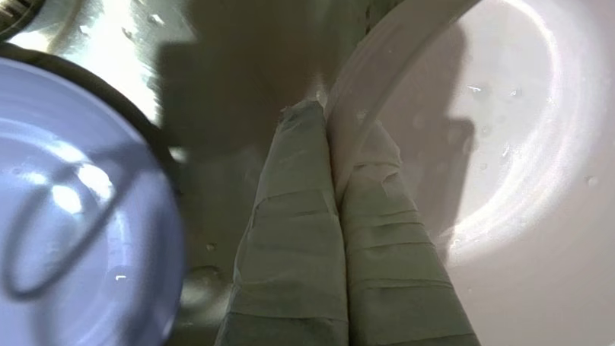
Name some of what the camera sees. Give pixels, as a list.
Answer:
- pale pink bowl [561, 134]

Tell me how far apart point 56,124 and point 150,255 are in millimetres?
90

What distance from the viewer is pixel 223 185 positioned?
29.4cm

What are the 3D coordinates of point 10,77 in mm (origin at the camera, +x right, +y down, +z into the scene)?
(-157, -50, 247)

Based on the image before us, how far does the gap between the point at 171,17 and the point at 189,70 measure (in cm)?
3.1

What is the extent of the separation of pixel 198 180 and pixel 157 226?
35 millimetres

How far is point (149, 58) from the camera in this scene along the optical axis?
0.271 meters

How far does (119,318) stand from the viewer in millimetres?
280

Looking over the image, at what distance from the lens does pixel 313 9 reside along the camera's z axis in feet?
0.963

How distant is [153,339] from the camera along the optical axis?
11.07 inches

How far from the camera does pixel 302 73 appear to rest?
29.9cm

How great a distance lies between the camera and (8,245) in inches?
10.20

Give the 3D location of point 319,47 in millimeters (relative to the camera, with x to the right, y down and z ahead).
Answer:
(7, -77, 300)

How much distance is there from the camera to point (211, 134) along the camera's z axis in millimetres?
289

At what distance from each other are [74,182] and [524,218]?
22.6cm
